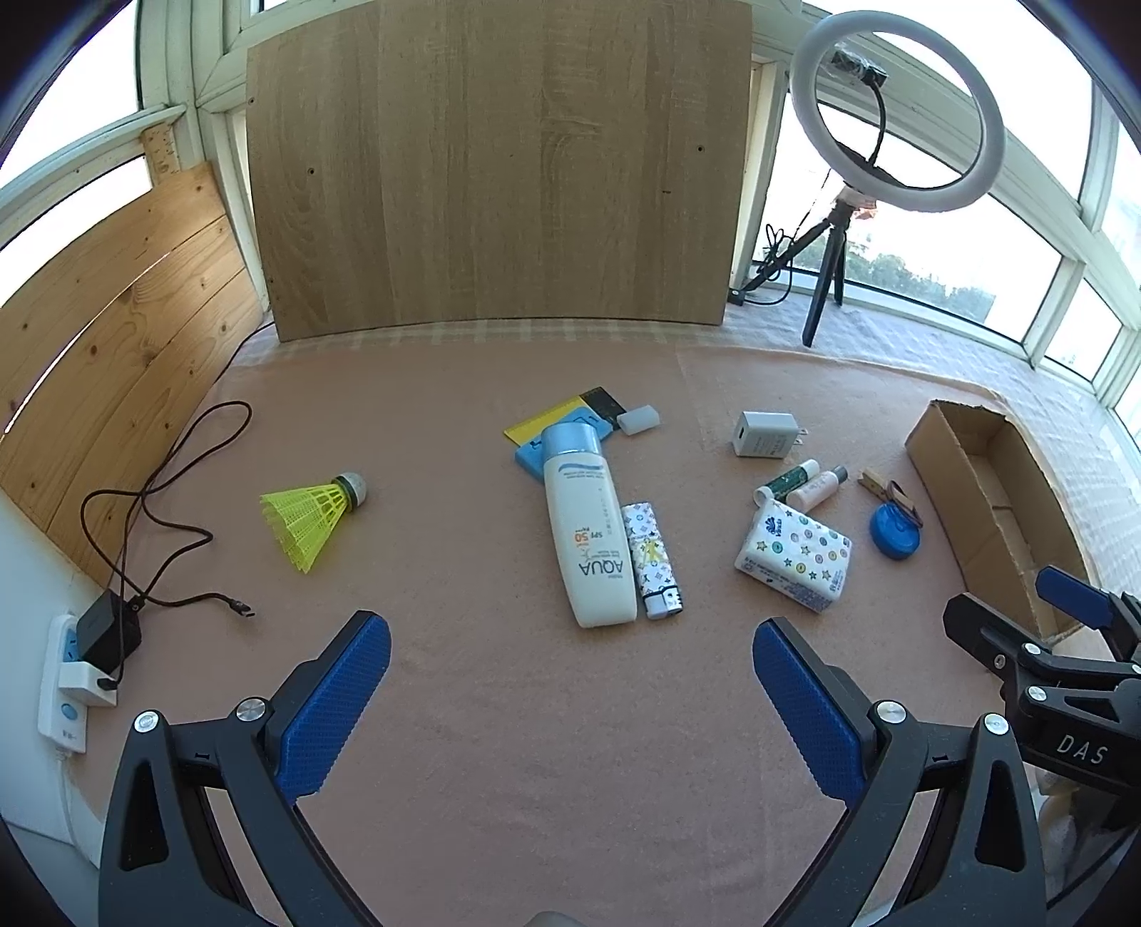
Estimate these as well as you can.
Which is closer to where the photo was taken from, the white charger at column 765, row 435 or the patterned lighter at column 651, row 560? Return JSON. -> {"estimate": "patterned lighter"}
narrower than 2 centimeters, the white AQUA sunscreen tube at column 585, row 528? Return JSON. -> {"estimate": false}
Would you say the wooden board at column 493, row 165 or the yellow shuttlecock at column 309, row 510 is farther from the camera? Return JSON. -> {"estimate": "wooden board"}
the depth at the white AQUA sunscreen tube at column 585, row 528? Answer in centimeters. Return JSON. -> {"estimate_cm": 26.7}
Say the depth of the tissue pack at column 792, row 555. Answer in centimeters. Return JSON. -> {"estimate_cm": 25.6}
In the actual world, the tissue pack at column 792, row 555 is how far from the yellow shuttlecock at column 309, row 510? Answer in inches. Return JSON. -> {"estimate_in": 12.5}
